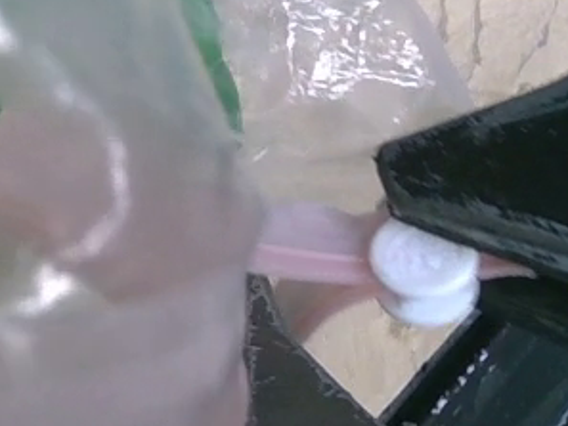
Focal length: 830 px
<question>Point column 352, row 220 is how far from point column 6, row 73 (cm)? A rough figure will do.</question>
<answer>about 8 centimetres</answer>
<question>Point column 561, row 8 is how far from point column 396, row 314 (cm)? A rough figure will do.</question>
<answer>about 23 centimetres</answer>
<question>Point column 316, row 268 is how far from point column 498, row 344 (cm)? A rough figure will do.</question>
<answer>about 21 centimetres</answer>
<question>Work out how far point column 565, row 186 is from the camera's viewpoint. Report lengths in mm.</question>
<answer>about 116 millimetres</answer>
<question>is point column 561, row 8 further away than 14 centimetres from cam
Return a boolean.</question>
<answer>true</answer>
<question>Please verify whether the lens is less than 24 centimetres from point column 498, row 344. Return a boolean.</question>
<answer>false</answer>
